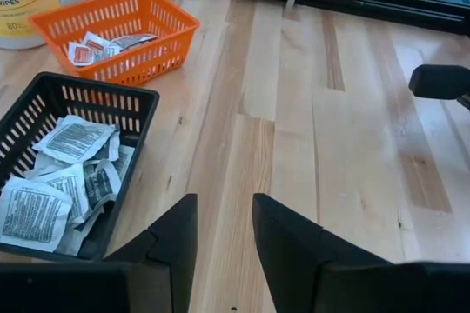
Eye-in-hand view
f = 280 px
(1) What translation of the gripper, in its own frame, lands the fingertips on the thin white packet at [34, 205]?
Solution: It's 14.0 cm left, 5.3 cm down and 9.5 cm forward.
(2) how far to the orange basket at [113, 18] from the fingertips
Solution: 34.6 cm away.
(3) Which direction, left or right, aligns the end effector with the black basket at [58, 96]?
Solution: Left, I think.
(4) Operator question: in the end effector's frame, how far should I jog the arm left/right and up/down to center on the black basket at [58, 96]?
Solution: The sideways and vertical offset from the gripper's axis to the black basket at [58, 96] is 14.8 cm left and 2.0 cm up.
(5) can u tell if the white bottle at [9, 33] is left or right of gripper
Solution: Left, as far as I can tell.
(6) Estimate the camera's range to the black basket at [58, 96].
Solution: 27.0 cm from the camera.
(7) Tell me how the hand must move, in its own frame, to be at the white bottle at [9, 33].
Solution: In the gripper's frame, the offset from the fingertips to the white bottle at [9, 33] is 24.4 cm left, 8.3 cm up and 27.2 cm forward.
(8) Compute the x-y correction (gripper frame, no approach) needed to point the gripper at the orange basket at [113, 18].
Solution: To line the gripper up with the orange basket at [113, 18] in its own frame, it should move 12.4 cm left and 10.3 cm up.
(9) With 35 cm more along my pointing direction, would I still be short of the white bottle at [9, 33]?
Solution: Nope
